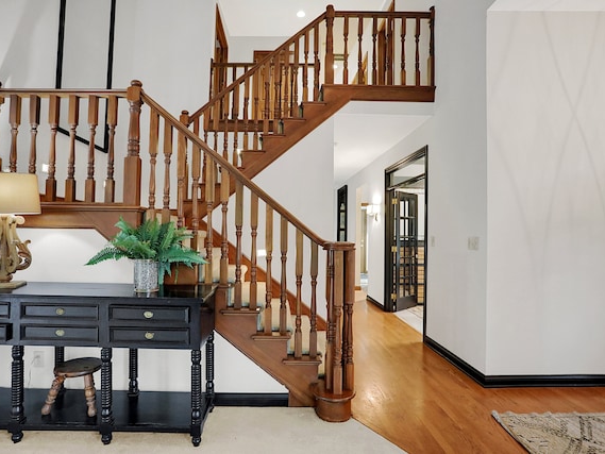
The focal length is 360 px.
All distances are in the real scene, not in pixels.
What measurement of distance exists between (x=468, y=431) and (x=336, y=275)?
1.28 meters

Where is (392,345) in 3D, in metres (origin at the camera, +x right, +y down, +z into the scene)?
(1.03, 1.35, 4.15)

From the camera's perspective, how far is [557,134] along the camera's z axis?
3.12 meters

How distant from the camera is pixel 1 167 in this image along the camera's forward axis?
2403 millimetres

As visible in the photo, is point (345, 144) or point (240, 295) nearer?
point (240, 295)

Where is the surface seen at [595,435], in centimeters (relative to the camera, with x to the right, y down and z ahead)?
(181, 129, 229)

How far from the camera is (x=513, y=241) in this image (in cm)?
308

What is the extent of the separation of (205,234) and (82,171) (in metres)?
1.81

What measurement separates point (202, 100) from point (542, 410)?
4.73 metres

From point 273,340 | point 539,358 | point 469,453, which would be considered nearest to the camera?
point 469,453

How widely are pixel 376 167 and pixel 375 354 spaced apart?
12.0ft

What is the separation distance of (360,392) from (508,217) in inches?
74.5

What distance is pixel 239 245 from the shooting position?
2.46 meters

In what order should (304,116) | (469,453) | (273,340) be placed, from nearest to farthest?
(469,453) < (273,340) < (304,116)

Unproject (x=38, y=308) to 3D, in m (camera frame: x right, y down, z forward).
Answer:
(-1.52, 0.47, 2.00)

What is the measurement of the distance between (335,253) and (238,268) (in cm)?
68

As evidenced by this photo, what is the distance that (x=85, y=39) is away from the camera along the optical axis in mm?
3640

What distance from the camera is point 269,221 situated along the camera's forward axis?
247 centimetres

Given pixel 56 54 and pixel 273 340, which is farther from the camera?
pixel 56 54

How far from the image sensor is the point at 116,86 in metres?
4.44

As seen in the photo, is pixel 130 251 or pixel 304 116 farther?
pixel 304 116

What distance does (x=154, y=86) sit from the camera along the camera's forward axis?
15.1ft

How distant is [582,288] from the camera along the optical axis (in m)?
3.13
